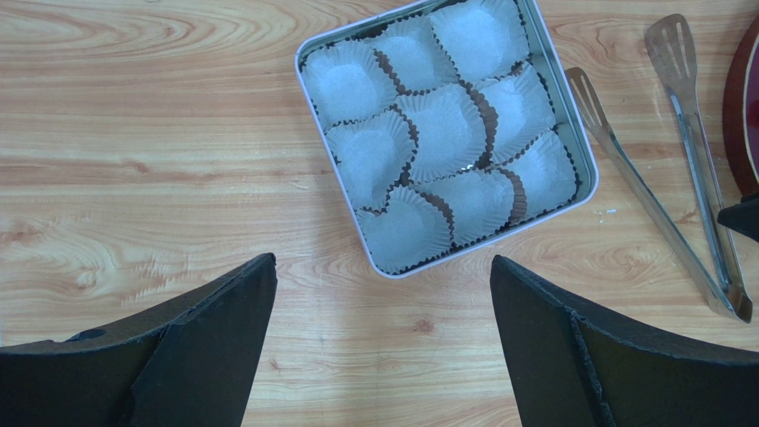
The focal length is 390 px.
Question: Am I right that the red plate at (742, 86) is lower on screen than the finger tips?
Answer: No

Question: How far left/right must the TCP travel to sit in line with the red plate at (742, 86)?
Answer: Right: 30.8 centimetres

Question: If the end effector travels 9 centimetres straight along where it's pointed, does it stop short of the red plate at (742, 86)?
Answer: Yes

